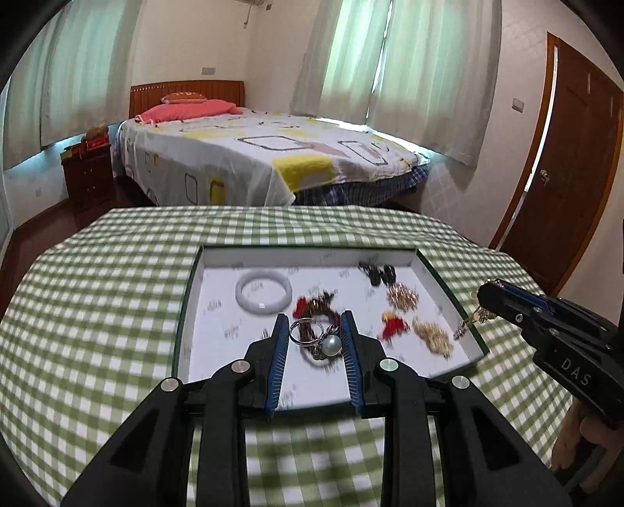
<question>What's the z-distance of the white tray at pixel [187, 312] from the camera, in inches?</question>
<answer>8.5 inches.</answer>
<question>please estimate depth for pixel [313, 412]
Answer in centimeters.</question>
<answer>17.2 centimeters.</answer>
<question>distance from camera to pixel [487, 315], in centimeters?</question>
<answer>13.3 centimeters.</answer>
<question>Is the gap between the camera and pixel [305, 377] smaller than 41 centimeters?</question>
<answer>Yes.</answer>
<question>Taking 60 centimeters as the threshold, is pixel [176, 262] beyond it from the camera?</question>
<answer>No.</answer>
